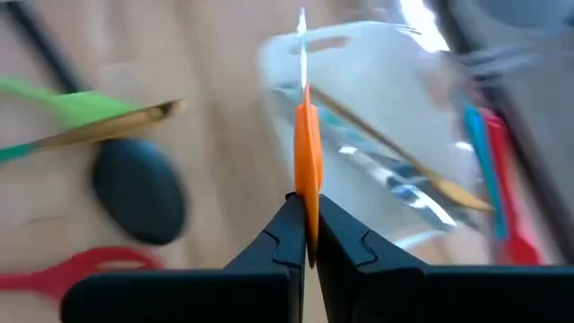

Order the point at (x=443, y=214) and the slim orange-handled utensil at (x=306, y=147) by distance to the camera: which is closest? The slim orange-handled utensil at (x=306, y=147).
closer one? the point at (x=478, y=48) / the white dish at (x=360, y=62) The white dish at (x=360, y=62).
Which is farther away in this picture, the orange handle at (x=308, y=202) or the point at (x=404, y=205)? The point at (x=404, y=205).
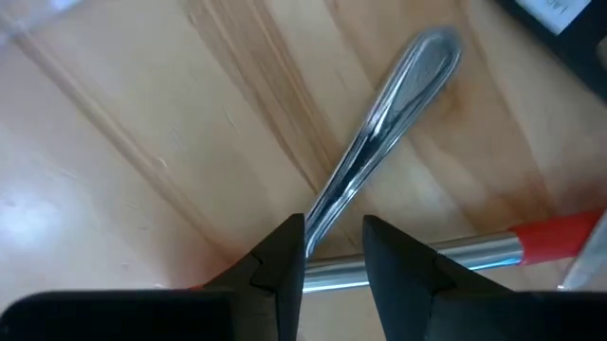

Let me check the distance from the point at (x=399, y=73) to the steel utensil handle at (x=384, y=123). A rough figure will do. 2 centimeters.
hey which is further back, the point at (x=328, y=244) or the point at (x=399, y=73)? The point at (x=328, y=244).
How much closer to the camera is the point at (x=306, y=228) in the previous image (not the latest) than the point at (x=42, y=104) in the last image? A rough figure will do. 3 centimeters.
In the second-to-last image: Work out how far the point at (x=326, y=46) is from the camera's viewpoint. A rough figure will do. 29 centimeters.
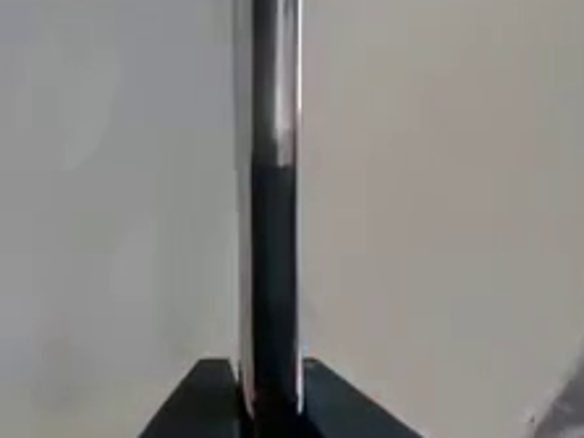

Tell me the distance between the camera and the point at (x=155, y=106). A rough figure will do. 17 centimeters.
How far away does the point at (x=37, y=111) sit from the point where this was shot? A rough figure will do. 15 centimeters.
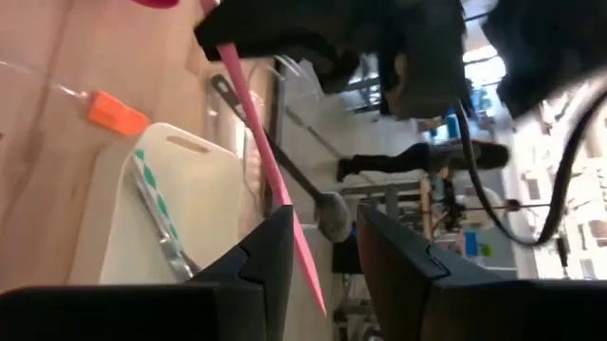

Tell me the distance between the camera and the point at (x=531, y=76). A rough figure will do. 17 centimeters.
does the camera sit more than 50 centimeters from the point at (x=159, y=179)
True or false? False.
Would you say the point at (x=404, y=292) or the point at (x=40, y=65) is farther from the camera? The point at (x=40, y=65).
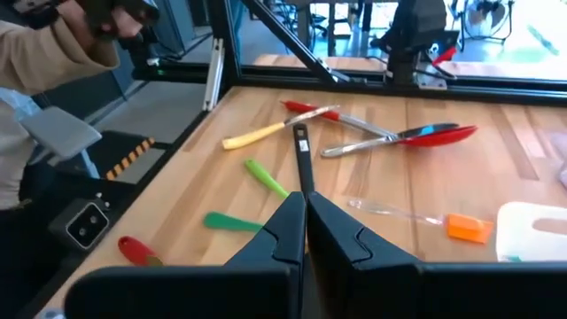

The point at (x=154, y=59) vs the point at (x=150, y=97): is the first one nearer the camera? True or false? True.
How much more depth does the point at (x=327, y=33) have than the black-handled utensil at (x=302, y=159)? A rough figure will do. 234 centimeters.
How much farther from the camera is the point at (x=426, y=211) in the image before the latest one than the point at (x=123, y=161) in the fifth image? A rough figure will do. 115 centimeters.
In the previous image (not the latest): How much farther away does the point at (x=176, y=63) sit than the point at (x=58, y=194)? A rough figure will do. 13 centimeters.
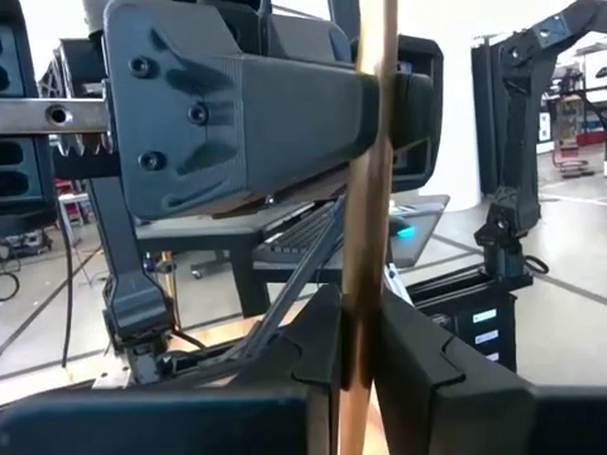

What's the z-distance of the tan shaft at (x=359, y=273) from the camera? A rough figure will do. 9 centimeters.
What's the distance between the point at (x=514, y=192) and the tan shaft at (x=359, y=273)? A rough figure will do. 67 centimeters.
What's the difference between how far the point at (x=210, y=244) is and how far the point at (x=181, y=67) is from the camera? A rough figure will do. 83 centimeters.
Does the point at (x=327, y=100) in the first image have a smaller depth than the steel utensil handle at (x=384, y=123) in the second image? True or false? False.
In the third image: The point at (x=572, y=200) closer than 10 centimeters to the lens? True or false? False.
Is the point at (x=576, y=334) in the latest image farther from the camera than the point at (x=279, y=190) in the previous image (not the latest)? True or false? True.
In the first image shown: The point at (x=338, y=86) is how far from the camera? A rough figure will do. 34 centimeters.
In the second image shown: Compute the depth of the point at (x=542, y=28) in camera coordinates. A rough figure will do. 10 centimeters.
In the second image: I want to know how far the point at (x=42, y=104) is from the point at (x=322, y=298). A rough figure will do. 15 centimeters.
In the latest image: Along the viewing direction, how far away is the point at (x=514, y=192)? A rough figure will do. 66 centimeters.
